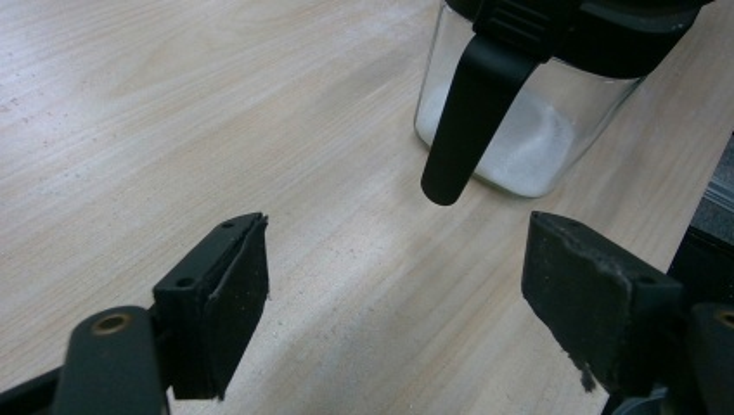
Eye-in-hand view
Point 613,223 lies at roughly 164 millimeters from the camera.
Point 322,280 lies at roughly 139 millimeters from the camera.
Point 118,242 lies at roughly 140 millimeters from the camera.
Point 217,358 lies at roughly 68 millimeters from the camera.
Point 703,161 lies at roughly 191 millimeters from the camera.
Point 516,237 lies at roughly 157 millimeters from the camera.
